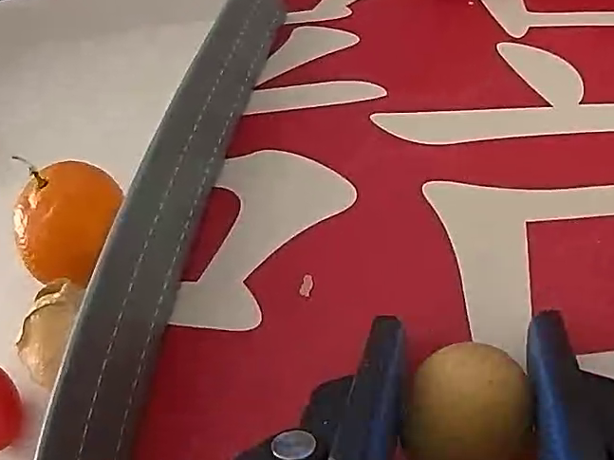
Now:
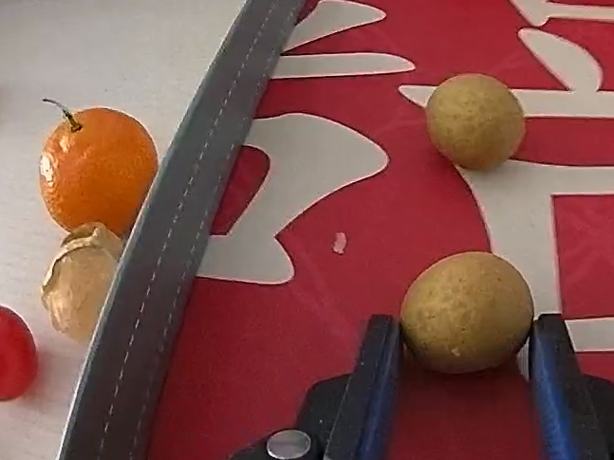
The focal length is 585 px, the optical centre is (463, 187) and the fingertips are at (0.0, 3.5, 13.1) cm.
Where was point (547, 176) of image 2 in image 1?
[523, 202]
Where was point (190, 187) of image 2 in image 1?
[150, 238]
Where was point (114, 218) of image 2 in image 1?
[80, 272]
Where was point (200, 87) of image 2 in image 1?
[154, 137]
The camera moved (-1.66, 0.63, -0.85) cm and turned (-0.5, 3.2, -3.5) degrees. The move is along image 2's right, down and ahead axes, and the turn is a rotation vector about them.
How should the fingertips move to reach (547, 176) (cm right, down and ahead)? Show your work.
Same point in image 1: (523, 202)
Lens distortion: small
Without the rotation = (523, 202) rotated by (0.5, -3.2, 3.5) degrees = (489, 199)
Disparity in x = 489 - 547 = -58 px
Pixels from centre = 489 - 463 = 26 px
Depth = (focal length * move right - pixels from centre * move ahead) / disparity = (585 * (-1.66) - 26 * (-0.85)) / (-58) = (-971.1 - (-22.1)) / (-58) = -949 / (-58) = 16.4 cm
Right of the camera = (x - centre x) * depth / focal length = (547 - 463) * 16.4 / 585 = 2.4 cm
Down from the camera = (y - centre y) * depth / focal length = (176 - 187) * 16.4 / 585 = -0.3 cm
Offset = (right, down, depth) - fingertips = (2.4, -0.3, 16.4) - (0.0, 3.5, 13.1) = (2.4, -3.8, 3.3) cm
Between the fingers? no
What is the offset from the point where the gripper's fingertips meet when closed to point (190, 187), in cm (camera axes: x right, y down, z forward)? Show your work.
Same point in image 1: (150, 238)
Lens distortion: too large to triangulate
Depth: about 12.9 cm
Right of the camera: about -6.5 cm
Down from the camera: about 0.0 cm
Offset = (right, down, depth) - fingertips = (-6.5, 0.0, 12.9) - (0.0, 3.5, 13.1) = (-6.5, -3.5, -0.2) cm
Between the fingers? no
